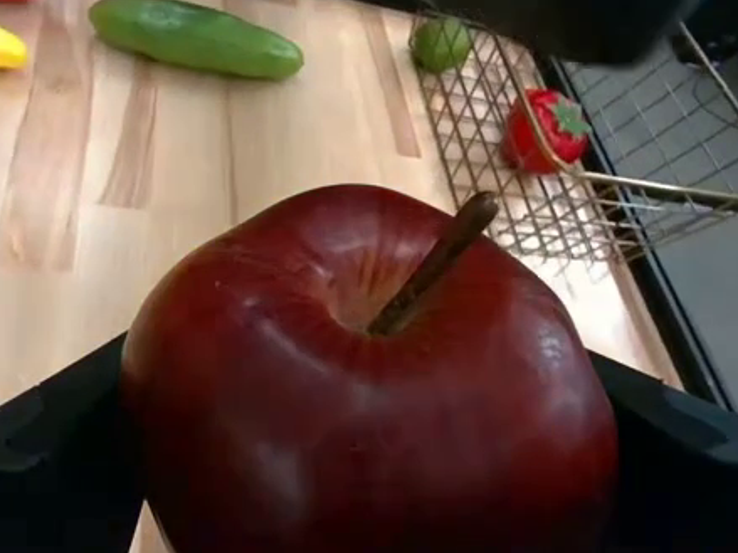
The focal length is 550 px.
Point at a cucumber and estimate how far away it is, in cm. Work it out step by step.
Position in the image: (194, 37)
Endpoints: (89, 12), (303, 62)
Span in pixels = √((303 − 89)² + (62 − 12)²) = 220 px
Actual span ≈ 16.6 cm
Distance = focal length × actual span ÷ span in pixels = 550 × 16.6 ÷ 220 = 41.5 cm
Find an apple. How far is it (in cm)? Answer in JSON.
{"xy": [372, 394], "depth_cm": 5.7}
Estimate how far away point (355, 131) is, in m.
0.45
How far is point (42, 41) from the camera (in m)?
0.40
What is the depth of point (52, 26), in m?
0.41
